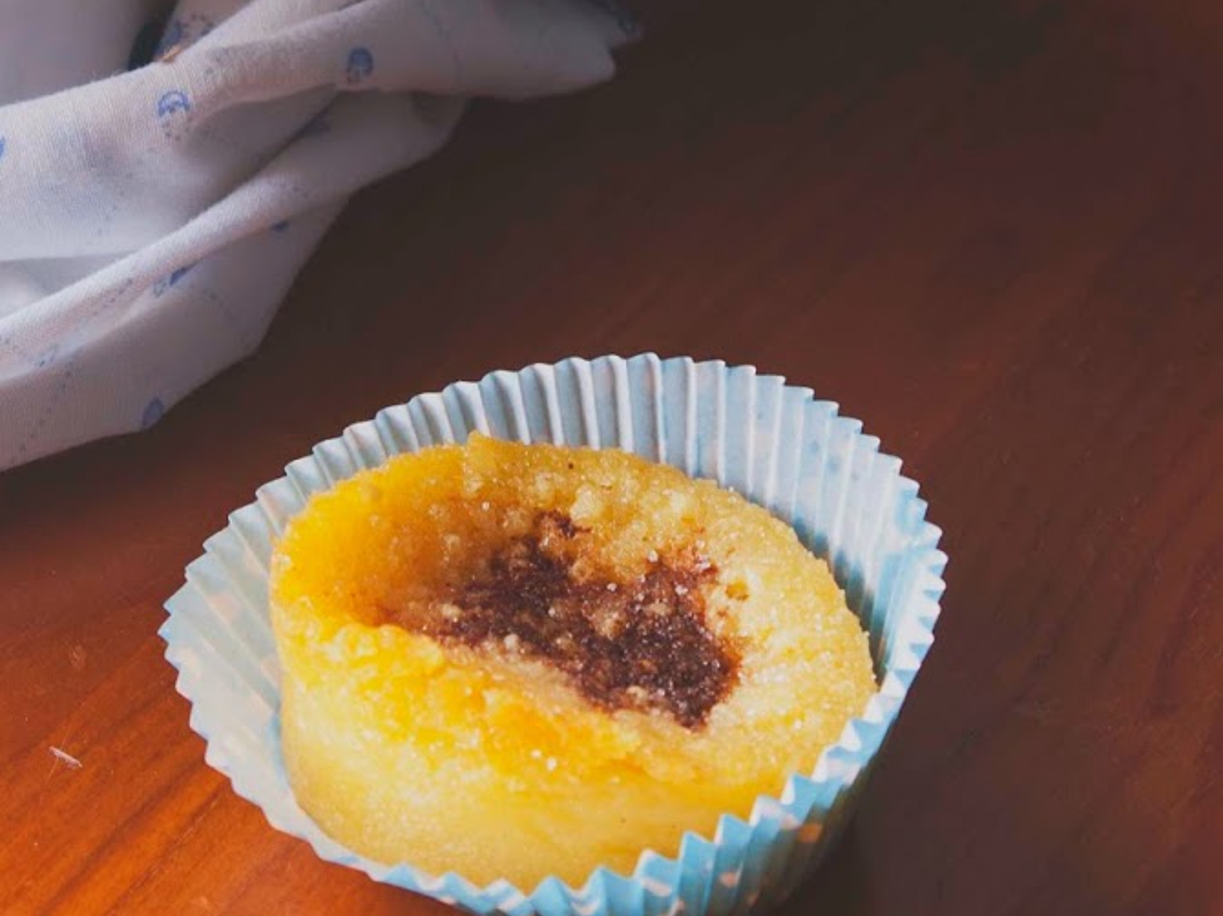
(1) Checking: how far is the blue polka dot cupcake liner at (656, 427) from the cupcake at (572, 643)? Write numbers in words.
Solution: four centimetres
(2) please estimate depth for the cupcake at (572, 643)
Write numbers in words.
Solution: forty centimetres
(3) Find the distance between the blue polka dot cupcake liner at (656, 427) and the camera. Write numbers in words.
Solution: forty-four centimetres
